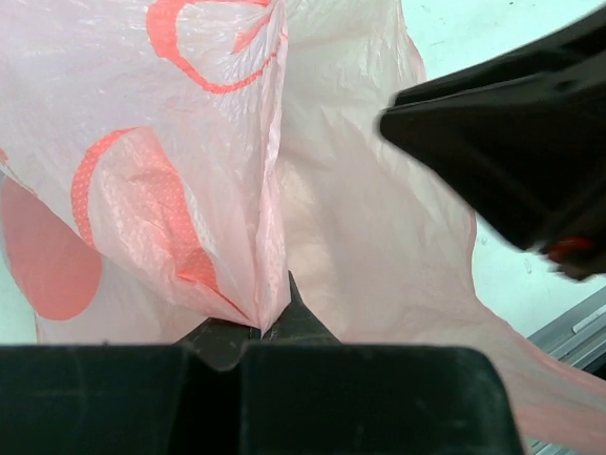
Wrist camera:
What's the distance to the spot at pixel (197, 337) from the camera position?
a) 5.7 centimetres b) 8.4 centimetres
b)

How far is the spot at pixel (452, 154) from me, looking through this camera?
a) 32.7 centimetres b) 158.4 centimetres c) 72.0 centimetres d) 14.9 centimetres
d)

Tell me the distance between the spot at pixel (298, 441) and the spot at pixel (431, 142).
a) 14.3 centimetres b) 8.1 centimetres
a)

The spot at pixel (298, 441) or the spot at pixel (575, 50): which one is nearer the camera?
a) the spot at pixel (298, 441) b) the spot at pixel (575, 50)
a)

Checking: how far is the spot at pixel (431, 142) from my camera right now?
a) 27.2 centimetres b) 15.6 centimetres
b)

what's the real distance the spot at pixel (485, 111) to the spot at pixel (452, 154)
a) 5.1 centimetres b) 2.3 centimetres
b)

